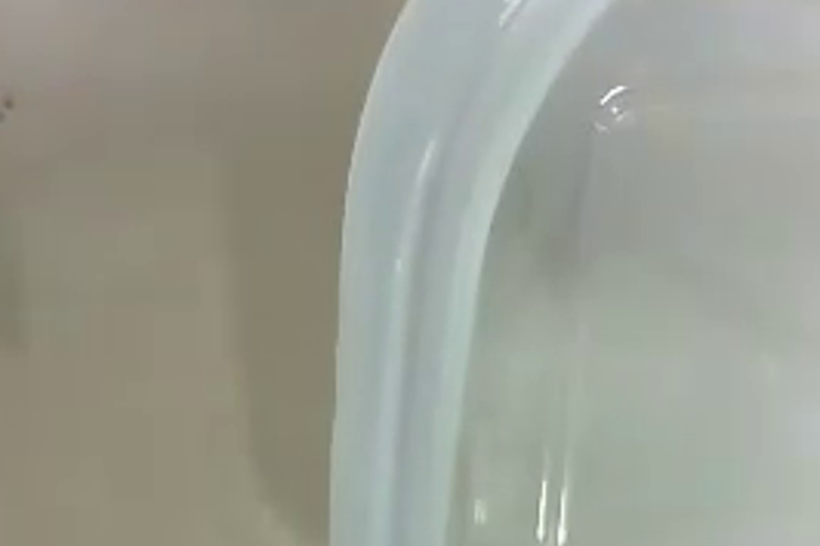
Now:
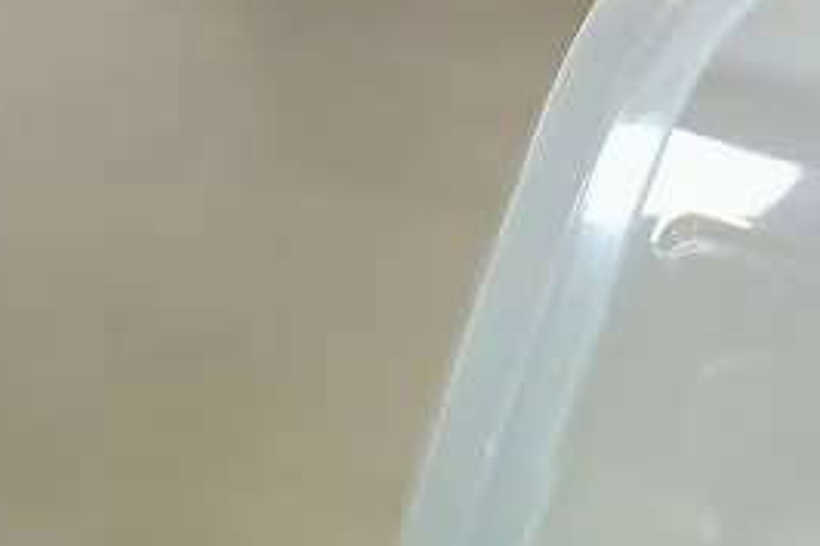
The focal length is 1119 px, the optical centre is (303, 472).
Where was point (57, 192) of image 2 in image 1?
out of view
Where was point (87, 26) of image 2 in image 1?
out of view
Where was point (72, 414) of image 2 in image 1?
out of view
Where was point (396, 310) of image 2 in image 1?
out of view
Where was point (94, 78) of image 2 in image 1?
out of view
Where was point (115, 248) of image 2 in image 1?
out of view
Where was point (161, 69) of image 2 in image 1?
out of view
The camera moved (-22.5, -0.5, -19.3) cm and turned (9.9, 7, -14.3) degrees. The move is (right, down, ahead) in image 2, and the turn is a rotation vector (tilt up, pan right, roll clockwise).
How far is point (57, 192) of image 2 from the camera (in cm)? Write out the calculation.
In image 1: out of view, so can't triangulate
Estimated depth ≈ 31.7 cm
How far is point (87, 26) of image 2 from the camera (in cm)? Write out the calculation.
In image 1: out of view, so can't triangulate
Estimated depth ≈ 29.8 cm
